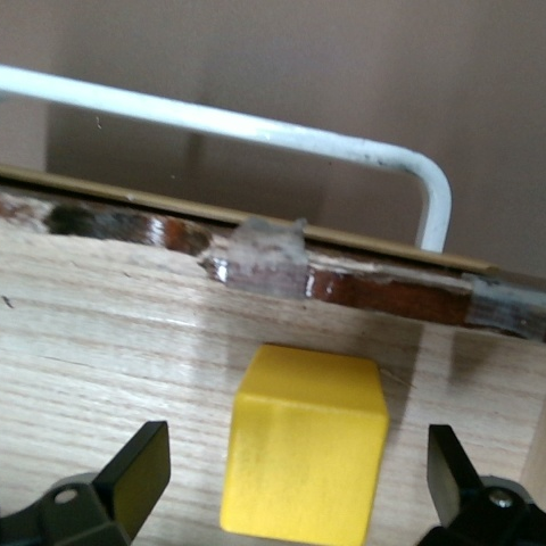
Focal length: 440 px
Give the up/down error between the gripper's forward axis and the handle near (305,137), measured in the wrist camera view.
10.5 centimetres up

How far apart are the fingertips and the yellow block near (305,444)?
About 2.8 centimetres

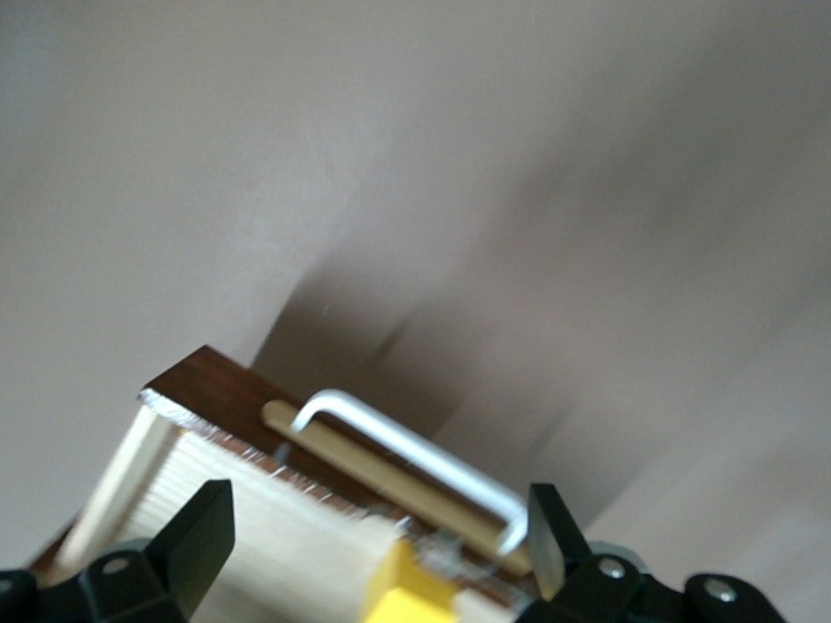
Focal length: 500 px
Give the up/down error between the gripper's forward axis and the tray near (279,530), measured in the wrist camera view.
12.2 centimetres down

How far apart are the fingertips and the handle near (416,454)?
About 14.2 centimetres

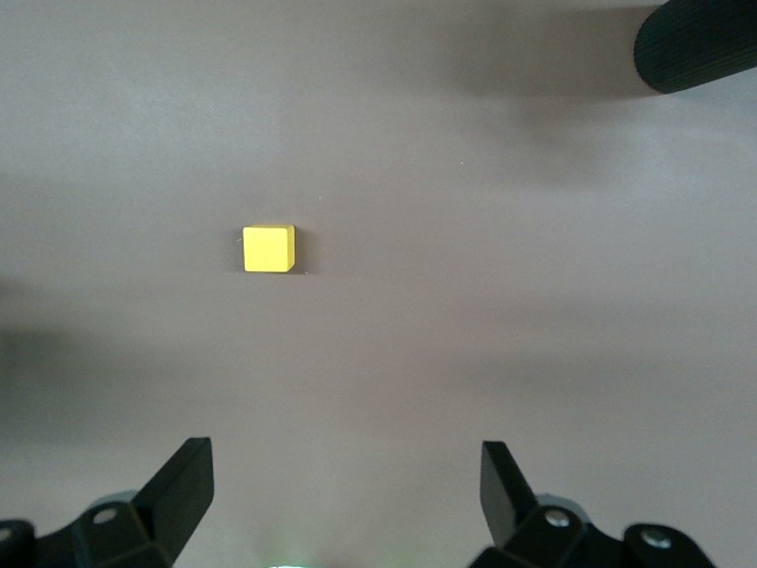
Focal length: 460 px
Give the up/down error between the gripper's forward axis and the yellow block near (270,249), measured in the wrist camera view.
6.0 centimetres up

